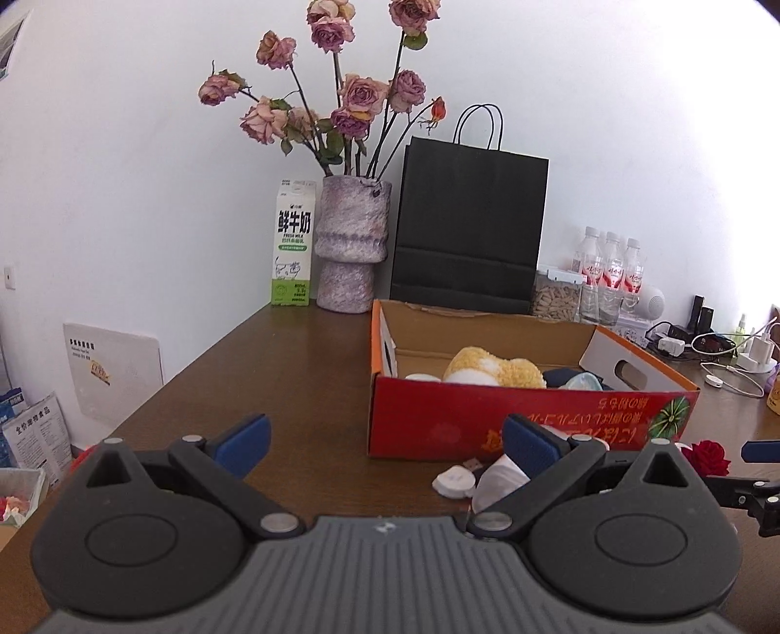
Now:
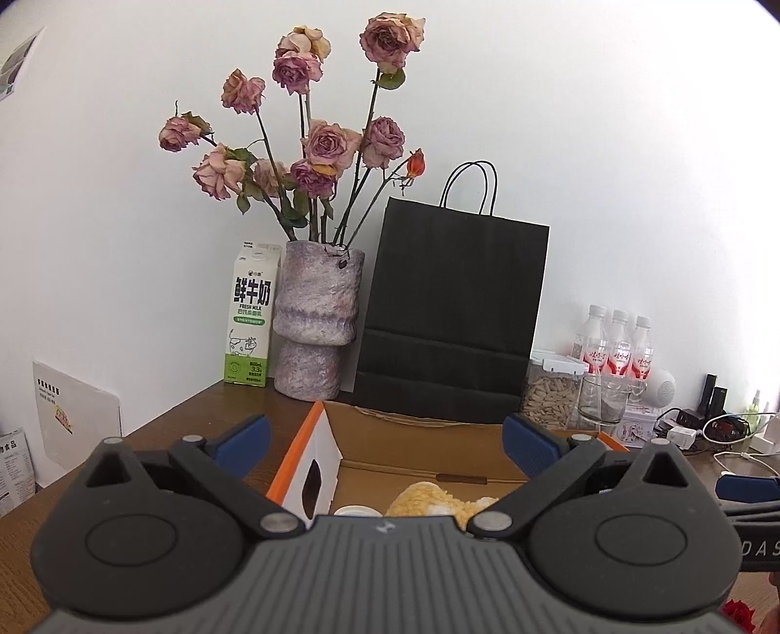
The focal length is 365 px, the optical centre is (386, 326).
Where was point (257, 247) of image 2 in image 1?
[295, 184]
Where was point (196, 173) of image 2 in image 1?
[245, 123]
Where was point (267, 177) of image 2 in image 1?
[301, 122]
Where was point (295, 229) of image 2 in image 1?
[331, 166]
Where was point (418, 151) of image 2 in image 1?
[439, 99]
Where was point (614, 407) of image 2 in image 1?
[610, 314]
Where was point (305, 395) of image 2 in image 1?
[348, 308]
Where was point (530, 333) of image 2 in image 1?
[535, 249]
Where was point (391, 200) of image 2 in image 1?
[413, 139]
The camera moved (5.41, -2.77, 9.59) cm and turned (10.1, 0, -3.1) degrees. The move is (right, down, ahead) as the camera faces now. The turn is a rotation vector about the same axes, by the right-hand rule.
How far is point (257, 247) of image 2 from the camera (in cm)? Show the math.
Same point in image 1: (295, 184)
Lens distortion: too large to triangulate
Estimated depth ≈ 56.6 cm
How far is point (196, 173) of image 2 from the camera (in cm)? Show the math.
Same point in image 1: (245, 123)
Lens distortion: too large to triangulate
Estimated depth ≈ 39.3 cm
